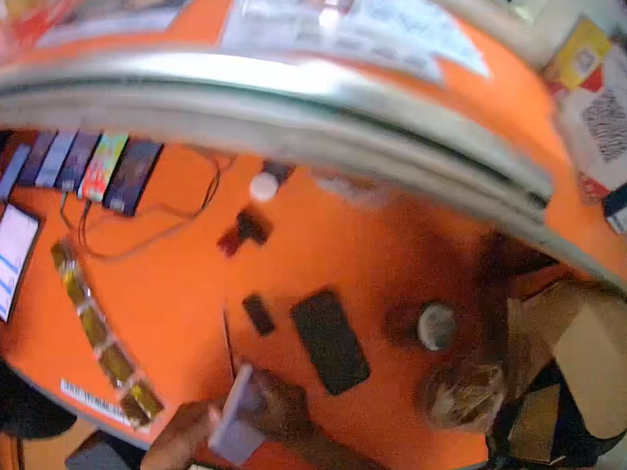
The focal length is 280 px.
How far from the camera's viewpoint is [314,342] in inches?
16.83

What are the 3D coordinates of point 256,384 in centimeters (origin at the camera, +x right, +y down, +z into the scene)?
(-7.8, 22.4, 37.0)

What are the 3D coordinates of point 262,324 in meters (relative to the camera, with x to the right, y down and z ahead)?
(-0.077, 0.142, 0.421)

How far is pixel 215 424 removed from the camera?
24.0cm

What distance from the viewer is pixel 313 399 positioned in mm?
375

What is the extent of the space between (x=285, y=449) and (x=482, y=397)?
0.307 metres

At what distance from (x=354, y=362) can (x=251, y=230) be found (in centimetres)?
27.6

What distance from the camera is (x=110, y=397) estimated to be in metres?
0.314

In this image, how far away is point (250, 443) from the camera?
12.23 inches

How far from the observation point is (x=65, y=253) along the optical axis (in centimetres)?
35.7

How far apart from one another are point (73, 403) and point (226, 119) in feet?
1.821

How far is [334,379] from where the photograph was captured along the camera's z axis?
402mm

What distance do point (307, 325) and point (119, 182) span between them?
0.429 m

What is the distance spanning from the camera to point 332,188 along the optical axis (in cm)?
48.5

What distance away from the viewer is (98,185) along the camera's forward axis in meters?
0.412

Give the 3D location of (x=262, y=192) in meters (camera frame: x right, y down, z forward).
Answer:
(-0.086, -0.073, 0.472)

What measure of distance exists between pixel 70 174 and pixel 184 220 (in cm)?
29.1
